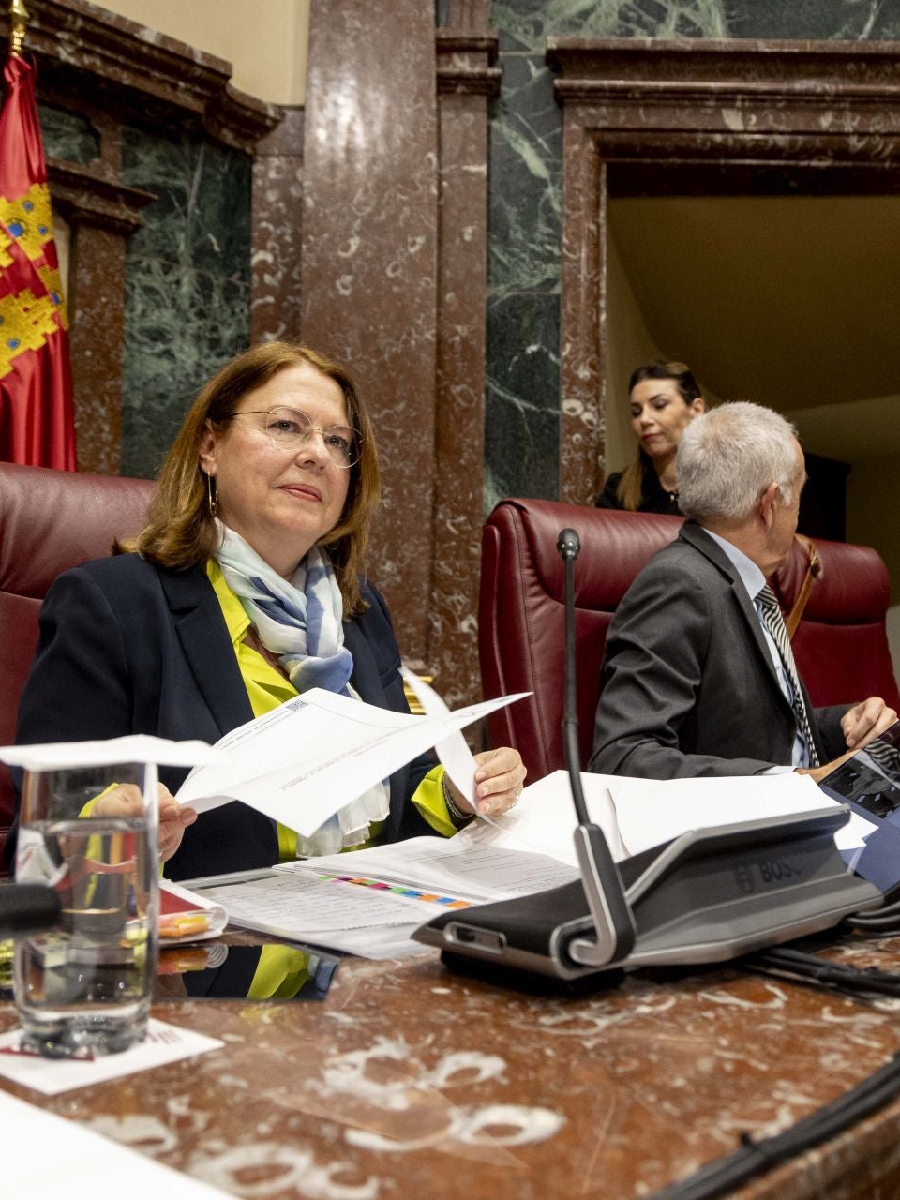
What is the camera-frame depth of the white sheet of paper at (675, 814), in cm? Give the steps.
Edges: (497, 818), (874, 825)
Physical size across the view ≈ 32.9 cm
Size in the image = √((874 − 497)² + (825 − 818)²) = 377 px
Focal length ≈ 1230 px
Depth = focal length × physical size ÷ size in the image = 1230 × 32.9 ÷ 377 = 107.3 cm
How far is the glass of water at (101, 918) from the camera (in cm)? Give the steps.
Edges: (90, 766), (86, 1058)
Physical size across the view ≈ 13.3 cm
Size in the image = √((90 − 86)² + (1058 − 766)²) = 292 px
Depth = focal length × physical size ÷ size in the image = 1230 × 13.3 ÷ 292 = 56.0 cm
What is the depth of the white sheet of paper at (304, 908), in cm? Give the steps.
Edges: (193, 888), (440, 906)
Physical size across the view ≈ 17.2 cm
Size in the image = √((440 − 193)² + (906 − 888)²) = 248 px
Depth = focal length × physical size ÷ size in the image = 1230 × 17.2 ÷ 248 = 85.3 cm
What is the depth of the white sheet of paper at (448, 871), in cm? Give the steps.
Edges: (283, 865), (578, 876)
Physical size across the view ≈ 23.1 cm
Size in the image = √((578 − 283)² + (876 − 865)²) = 295 px
Depth = focal length × physical size ÷ size in the image = 1230 × 23.1 ÷ 295 = 96.3 cm
